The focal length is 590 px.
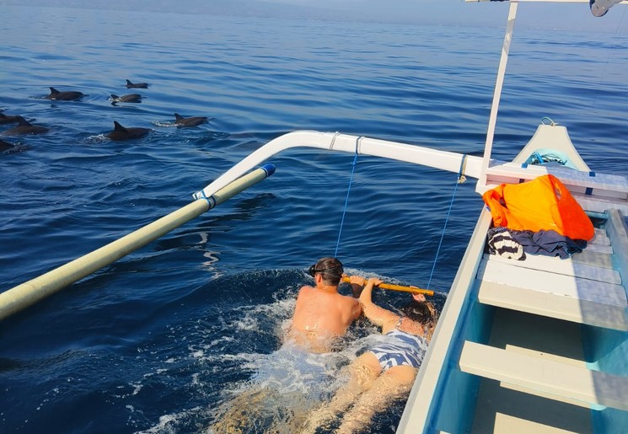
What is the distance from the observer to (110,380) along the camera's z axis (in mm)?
5402

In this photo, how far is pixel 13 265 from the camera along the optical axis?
8.02m

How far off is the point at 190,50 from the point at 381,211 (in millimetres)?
31352

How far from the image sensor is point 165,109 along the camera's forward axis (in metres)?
20.7

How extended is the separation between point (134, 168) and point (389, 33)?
6259 centimetres

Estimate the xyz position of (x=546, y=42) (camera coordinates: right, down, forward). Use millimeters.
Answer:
(22394, -16796, 57094)

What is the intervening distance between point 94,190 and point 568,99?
62.2 ft

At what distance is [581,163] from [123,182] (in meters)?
8.48

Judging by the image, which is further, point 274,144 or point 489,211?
point 274,144

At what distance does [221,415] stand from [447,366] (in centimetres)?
195

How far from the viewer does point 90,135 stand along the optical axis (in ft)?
52.2

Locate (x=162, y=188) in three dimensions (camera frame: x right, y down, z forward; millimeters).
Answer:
(-3012, -569, 11773)

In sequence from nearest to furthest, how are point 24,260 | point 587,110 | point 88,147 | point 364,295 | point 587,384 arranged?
point 587,384 → point 364,295 → point 24,260 → point 88,147 → point 587,110

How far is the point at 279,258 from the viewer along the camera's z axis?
28.3 feet

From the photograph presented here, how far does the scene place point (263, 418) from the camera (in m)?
4.68

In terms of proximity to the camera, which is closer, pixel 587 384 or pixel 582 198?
pixel 587 384

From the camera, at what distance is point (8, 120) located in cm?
1628

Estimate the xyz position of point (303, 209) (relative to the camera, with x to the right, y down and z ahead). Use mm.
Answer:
(-202, -140, 10922)

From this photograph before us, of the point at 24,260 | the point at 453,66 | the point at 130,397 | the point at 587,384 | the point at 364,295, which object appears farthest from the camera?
the point at 453,66

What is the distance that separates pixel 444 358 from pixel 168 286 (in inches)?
179

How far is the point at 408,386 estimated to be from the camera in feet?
16.5

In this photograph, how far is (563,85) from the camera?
2652cm

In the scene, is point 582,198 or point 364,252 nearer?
point 582,198
